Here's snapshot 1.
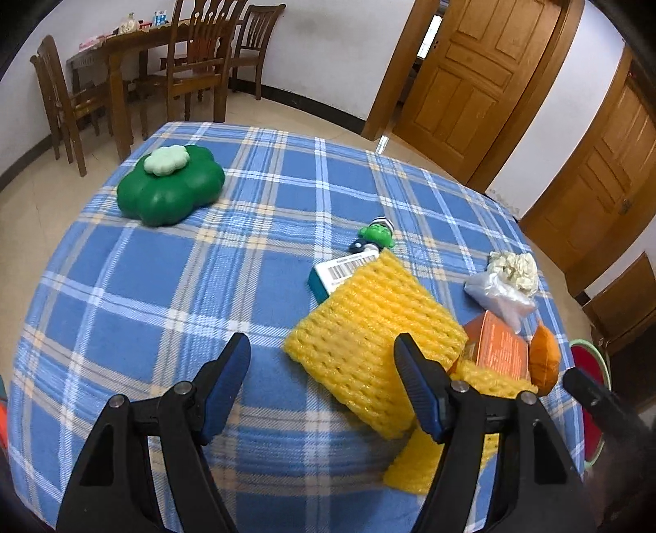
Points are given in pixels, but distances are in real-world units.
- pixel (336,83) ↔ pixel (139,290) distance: 1939 mm
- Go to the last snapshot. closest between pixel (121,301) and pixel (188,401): pixel (188,401)
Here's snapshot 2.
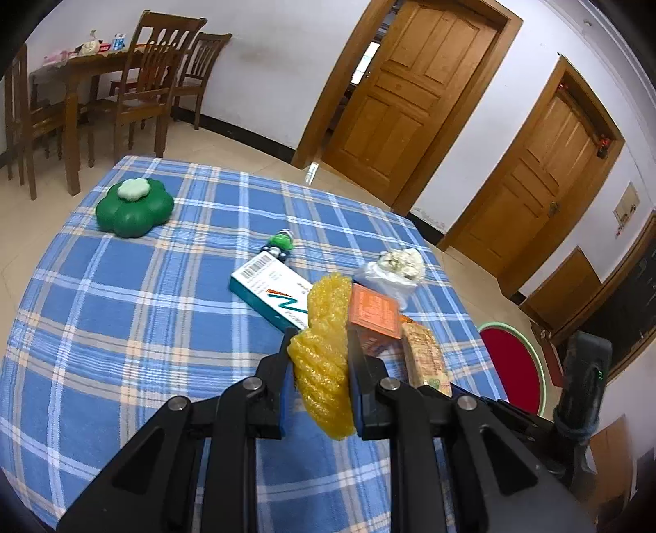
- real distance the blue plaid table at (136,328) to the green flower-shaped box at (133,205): 131 mm
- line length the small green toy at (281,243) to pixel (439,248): 1912 mm
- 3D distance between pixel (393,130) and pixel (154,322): 2077 mm
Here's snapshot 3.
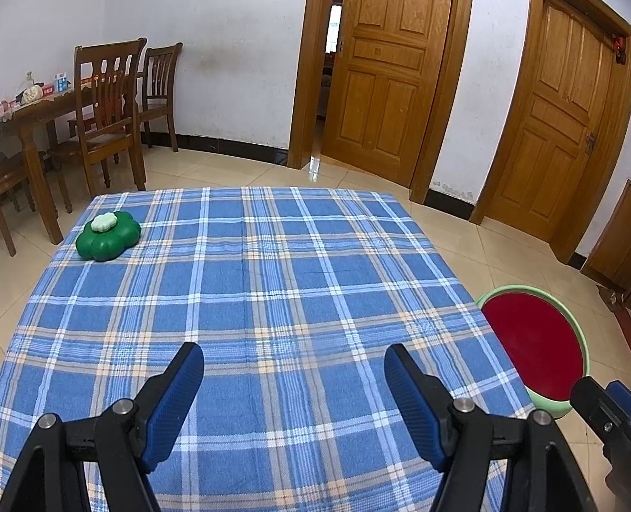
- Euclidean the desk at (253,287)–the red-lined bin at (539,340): 524 mm
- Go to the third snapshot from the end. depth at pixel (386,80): 1298 mm
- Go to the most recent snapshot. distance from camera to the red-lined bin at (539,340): 421 mm
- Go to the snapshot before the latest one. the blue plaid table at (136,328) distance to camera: 151 mm
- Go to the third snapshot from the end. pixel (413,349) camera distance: 98 mm
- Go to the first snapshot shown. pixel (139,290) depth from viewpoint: 128 mm
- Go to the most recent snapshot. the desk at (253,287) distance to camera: 309 mm
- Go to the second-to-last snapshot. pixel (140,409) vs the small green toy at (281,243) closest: pixel (140,409)
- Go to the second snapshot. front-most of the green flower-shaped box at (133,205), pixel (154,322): pixel (154,322)
